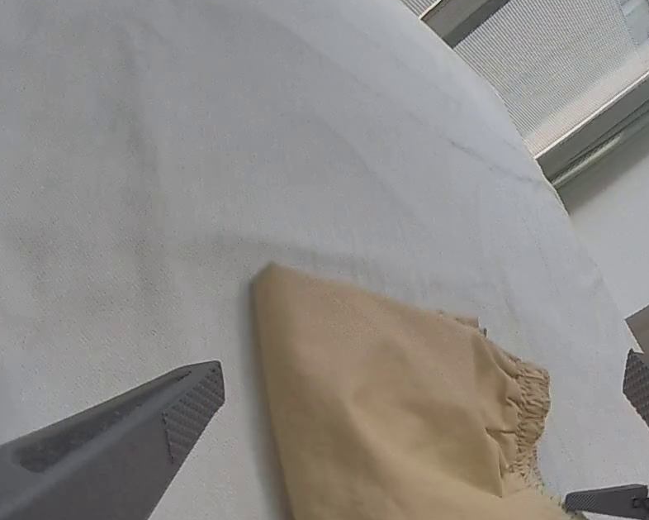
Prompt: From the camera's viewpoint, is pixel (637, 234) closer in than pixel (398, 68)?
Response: no

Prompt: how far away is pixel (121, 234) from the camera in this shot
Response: About 0.209 m.

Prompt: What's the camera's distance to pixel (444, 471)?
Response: The depth is 0.227 m.

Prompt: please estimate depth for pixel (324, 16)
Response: Close to 0.551 m.

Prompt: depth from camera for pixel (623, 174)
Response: 1.710 m.

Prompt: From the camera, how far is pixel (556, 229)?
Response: Somewhere near 0.910 m.

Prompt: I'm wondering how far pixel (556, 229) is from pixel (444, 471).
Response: The distance is about 0.851 m.

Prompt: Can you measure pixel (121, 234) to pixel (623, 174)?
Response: Straight line: 2.173 m.

